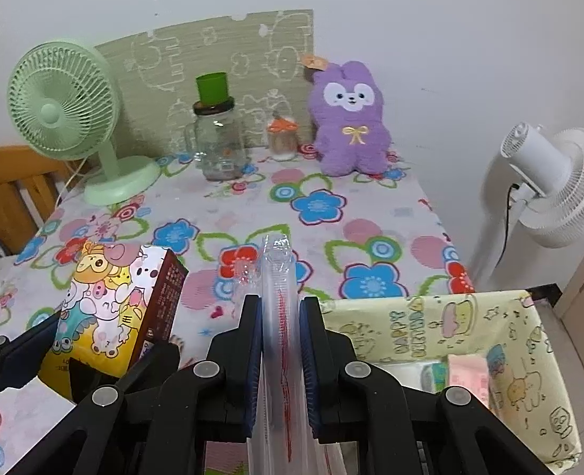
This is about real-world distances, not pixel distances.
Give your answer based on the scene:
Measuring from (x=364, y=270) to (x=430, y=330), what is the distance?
0.506 ft

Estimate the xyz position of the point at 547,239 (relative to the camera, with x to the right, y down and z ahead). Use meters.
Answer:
(0.539, 0.011, 0.533)

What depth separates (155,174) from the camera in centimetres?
59.9

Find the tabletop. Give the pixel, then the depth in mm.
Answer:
[319,206], 486 mm

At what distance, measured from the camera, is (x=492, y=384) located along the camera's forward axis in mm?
230

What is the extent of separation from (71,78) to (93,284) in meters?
0.417

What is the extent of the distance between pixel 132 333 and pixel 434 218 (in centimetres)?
44.0

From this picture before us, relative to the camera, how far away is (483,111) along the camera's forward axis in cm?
61.5

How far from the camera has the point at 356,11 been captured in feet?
1.631

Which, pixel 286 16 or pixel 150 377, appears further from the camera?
pixel 286 16

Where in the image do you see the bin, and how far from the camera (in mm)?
(516, 338), 211 mm

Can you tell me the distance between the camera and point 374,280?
1.210ft

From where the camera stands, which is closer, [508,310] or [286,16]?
[508,310]

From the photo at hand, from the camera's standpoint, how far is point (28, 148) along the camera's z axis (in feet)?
1.951

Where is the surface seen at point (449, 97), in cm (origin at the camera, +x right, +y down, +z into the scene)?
(34.4, -29.7, 60.1)

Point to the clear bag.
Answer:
(279, 328)

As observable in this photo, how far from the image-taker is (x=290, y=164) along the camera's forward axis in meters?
0.595

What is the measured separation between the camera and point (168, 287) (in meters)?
0.123

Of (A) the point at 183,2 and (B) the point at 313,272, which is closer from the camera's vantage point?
(B) the point at 313,272

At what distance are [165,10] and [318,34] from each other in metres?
0.301
